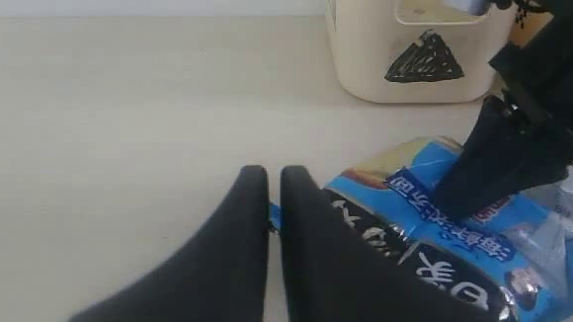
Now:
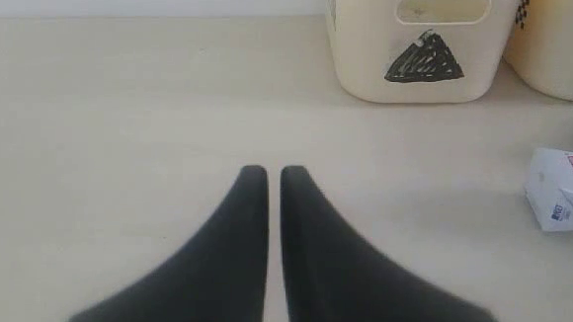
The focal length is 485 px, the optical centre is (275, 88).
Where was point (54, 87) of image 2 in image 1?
[54, 87]
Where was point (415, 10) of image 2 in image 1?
[415, 10]
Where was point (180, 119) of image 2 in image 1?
[180, 119]
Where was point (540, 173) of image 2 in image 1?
hidden
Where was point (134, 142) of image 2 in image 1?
[134, 143]
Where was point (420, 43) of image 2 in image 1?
[420, 43]
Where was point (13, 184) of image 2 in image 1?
[12, 184]
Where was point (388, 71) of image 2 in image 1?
[388, 71]
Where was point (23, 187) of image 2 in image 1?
[22, 187]
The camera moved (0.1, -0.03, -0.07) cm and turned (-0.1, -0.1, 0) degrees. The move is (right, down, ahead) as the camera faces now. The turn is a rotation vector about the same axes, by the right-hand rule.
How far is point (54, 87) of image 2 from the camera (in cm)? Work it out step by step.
Match in image 1: (54, 87)
Lens distortion: small
With the camera's turn undone = (54, 87) rotated by (0.1, 0.1, 0) degrees = (55, 86)
Parallax in x = 55 - 54 = 1 px, too small to triangulate
Depth ≈ 49.9 cm
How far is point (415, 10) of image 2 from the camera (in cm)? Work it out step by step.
Match in image 1: (415, 10)
Lens distortion: small
With the camera's turn undone = (415, 10) rotated by (0.1, 0.1, 0) degrees = (416, 9)
Parallax in x = 416 - 415 = 1 px, too small to triangulate
Depth ≈ 43.7 cm
